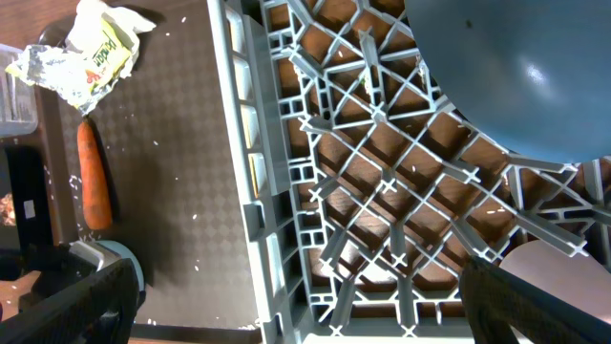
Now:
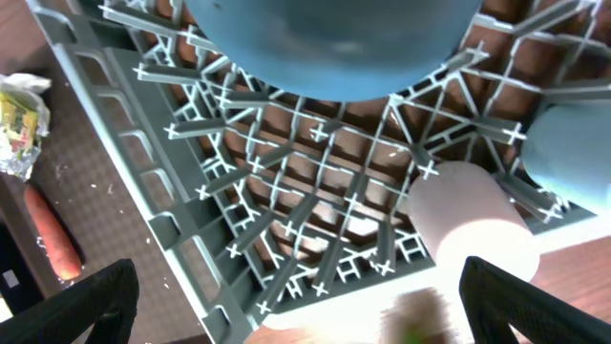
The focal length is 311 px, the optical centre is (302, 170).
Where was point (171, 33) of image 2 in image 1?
[307, 22]
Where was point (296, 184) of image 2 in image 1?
[380, 211]
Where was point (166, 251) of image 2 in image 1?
[251, 242]
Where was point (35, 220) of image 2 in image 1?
[81, 159]
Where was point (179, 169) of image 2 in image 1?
[273, 159]
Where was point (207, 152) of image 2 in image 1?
[295, 149]
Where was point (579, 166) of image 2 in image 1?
out of view
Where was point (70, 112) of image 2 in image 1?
[160, 62]
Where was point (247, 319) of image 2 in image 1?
on the gripper
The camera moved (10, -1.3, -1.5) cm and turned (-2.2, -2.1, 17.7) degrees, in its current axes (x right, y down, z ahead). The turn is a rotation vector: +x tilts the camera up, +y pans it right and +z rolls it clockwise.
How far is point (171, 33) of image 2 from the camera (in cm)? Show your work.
Same point in image 1: (307, 22)
Lens distortion: small
With the camera's turn undone = (307, 22) rotated by (2.2, 2.1, -17.7) degrees = (271, 11)
Shift in x = 271 − 171 = 100 px
Pixels from centre = 271 − 302 = -31 px
Depth = (focal length × move right − pixels from centre × move ahead) ÷ shift = (311 × 10 − (-31) × (-1.5)) ÷ 100 = (3110 − 46.5) ÷ 100 = 3063.5 ÷ 100 = 30.6 cm
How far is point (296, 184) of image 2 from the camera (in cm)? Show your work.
Same point in image 1: (380, 211)
Lens distortion: small
With the camera's turn undone = (380, 211) rotated by (2.2, 2.1, -17.7) degrees = (399, 172)
Shift in x = 399 − 296 = 103 px
Pixels from centre = 399 − 302 = 97 px
Depth = (focal length × move right − pixels from centre × move ahead) ÷ shift = (311 × 10 − 97 × (-1.5)) ÷ 103 = (3110 − (-145.5)) ÷ 103 = 3255.5 ÷ 103 = 31.6 cm
